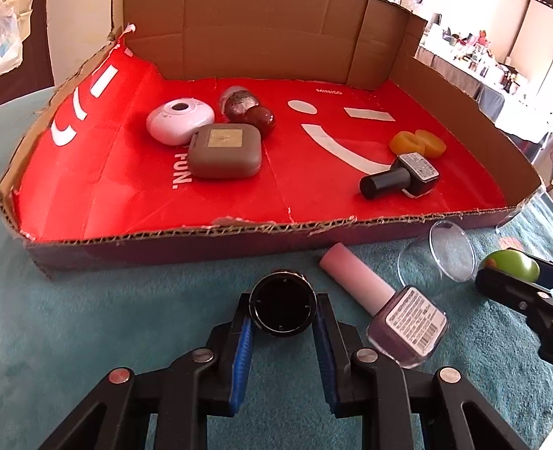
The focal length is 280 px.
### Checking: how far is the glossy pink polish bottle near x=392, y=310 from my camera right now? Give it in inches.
4.7 in

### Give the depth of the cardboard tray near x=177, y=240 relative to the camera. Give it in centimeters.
10.4 cm

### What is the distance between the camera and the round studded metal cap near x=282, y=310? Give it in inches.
4.2 in

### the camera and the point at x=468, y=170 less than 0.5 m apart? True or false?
True

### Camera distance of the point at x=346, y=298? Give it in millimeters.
140 mm

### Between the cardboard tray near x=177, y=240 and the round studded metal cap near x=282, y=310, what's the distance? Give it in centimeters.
5.0 cm

